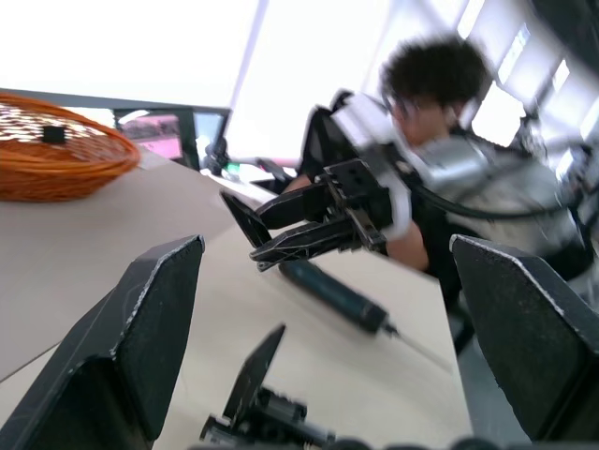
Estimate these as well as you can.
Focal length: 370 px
Farther one, the point at [339, 178] or the point at [447, 102]?
Answer:
The point at [447, 102]
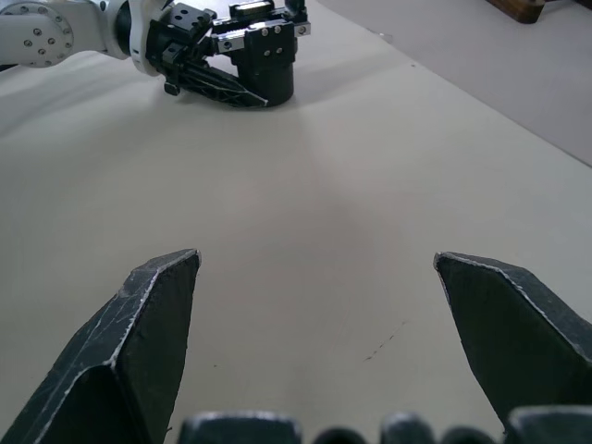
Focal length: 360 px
Farther one, the point at [514, 317] or the point at [321, 82]?
Answer:
The point at [321, 82]
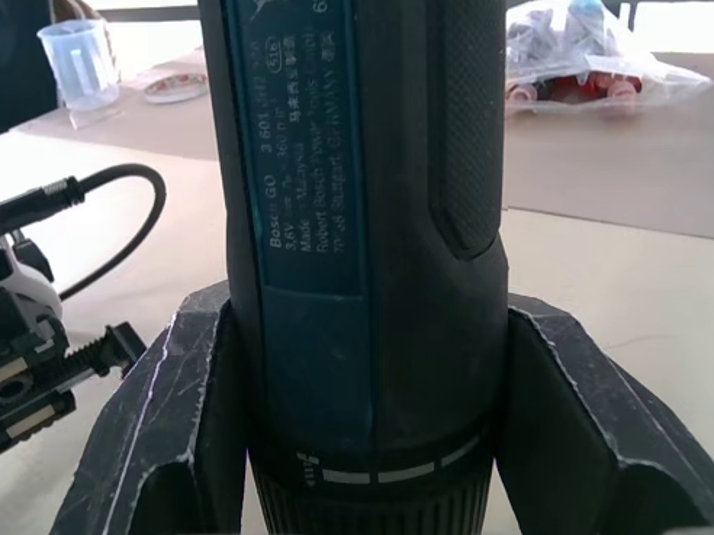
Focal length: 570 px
Farther one, the point at [578, 129] or the point at [553, 232]?
Answer:
The point at [578, 129]
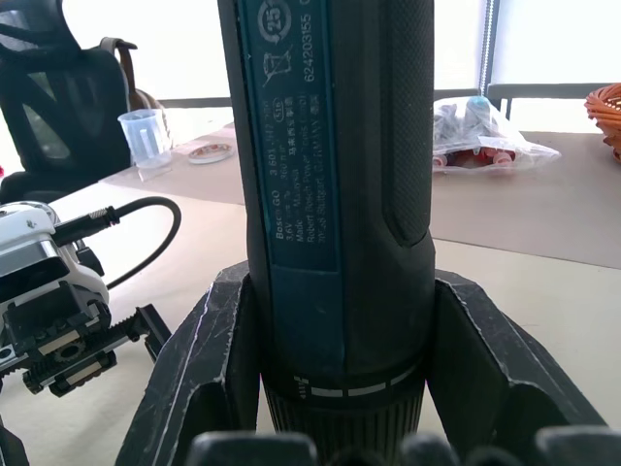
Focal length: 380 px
Farther one, the point at [2, 287] or the point at [287, 345]?
Answer:
The point at [2, 287]
